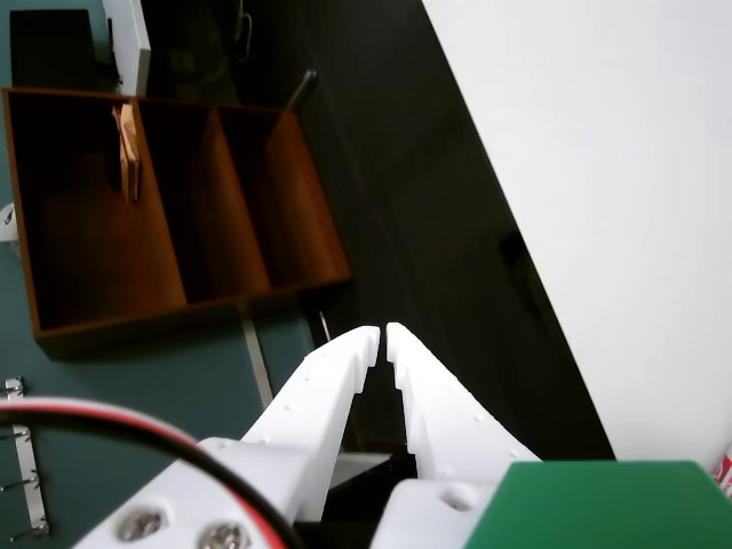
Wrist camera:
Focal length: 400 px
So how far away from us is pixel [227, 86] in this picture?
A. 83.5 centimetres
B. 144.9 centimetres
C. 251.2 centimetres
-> C.
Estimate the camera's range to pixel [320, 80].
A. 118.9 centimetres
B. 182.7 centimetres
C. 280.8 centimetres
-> B.
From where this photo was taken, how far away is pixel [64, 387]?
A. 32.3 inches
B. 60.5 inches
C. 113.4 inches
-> B.
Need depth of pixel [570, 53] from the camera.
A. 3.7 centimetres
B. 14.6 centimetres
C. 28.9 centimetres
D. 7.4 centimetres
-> C.
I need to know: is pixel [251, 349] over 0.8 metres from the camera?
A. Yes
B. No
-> A.
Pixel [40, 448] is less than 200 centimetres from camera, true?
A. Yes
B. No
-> A.
